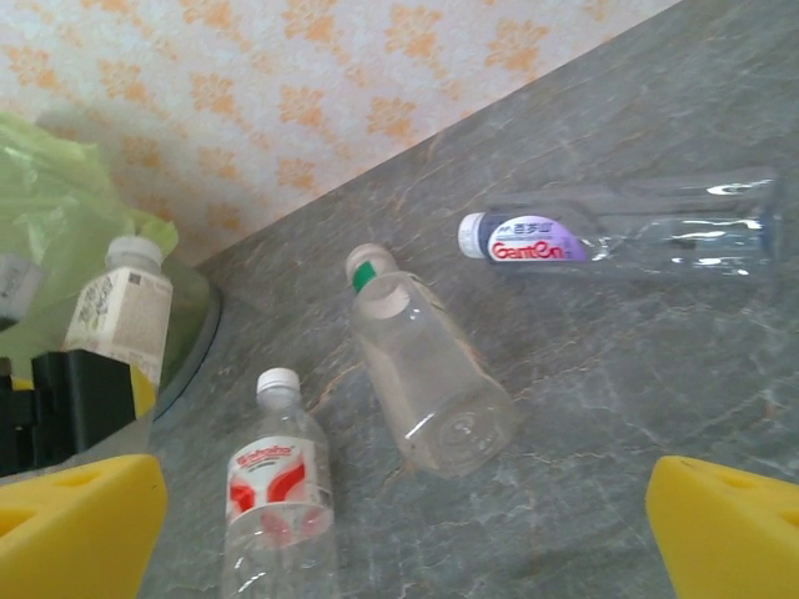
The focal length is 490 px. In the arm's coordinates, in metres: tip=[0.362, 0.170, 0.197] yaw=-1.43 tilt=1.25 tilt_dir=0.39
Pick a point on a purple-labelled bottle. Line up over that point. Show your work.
Purple-labelled bottle: pixel (705, 227)
Going straight down, the gripper lands: below the picture
Gap right in the picture: about 0.081 m
Gap up in the picture: about 0.143 m
Picture right, in the arm's axes = (cos(yaw), sin(yaw)) = (cos(-1.43), sin(-1.43)) = (0.140, -0.990)
Picture up, in the arm's axes = (-sin(yaw), cos(yaw)) = (0.990, 0.140)
Move = gap right * picture right + gap up * picture up = 0.081 * (0.140, -0.990) + 0.143 * (0.990, 0.140) = (0.153, -0.060) m
Target = tip + move = (0.362, 0.170) + (0.153, -0.060) = (0.515, 0.110) m
Distance to move = sqrt(0.153^2 + (-0.060)^2) = 0.164 m
Lined up before moving (within 0.02 m)? 0.164 >= 0.02, so no
